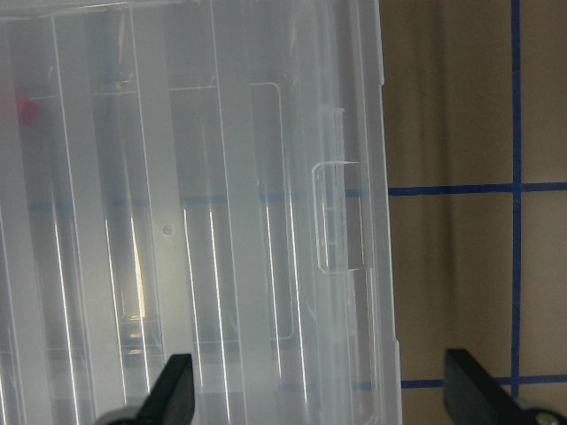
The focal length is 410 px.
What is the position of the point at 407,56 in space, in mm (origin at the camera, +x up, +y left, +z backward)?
(181, -140, -482)

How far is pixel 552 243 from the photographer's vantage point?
19.57 inches

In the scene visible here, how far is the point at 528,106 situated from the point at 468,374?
0.460 metres

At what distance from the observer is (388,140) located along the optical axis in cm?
49.0

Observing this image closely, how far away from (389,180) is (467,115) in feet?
0.391

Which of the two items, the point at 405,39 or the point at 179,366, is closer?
the point at 179,366

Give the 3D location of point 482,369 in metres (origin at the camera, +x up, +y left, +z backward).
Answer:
(-0.050, -0.061, -0.128)

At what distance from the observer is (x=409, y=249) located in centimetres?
49.9

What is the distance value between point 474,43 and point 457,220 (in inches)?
8.27

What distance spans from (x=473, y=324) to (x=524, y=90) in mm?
289

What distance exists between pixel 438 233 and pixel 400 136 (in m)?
0.126

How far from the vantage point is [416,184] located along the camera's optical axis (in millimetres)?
493

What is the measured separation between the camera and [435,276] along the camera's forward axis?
50.2 centimetres

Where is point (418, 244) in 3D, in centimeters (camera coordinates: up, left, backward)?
(-4.3, -15.8, -49.9)

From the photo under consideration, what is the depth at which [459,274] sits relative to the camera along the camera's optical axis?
50.1 centimetres

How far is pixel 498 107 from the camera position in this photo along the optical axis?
1.594 feet

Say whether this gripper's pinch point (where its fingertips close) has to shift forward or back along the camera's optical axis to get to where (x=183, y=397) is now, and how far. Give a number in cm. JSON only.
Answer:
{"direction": "back", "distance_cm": 2.7}

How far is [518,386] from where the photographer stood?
51.1 cm

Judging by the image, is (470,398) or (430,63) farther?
(430,63)

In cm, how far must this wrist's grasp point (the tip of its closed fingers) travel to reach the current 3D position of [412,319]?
38.2

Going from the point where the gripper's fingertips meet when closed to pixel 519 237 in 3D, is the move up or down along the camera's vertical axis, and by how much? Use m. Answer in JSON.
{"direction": "up", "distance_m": 0.026}

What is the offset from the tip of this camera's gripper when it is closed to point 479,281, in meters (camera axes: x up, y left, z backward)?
(-0.028, -0.223, -0.342)

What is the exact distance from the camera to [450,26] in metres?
0.479

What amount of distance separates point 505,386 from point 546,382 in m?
0.052
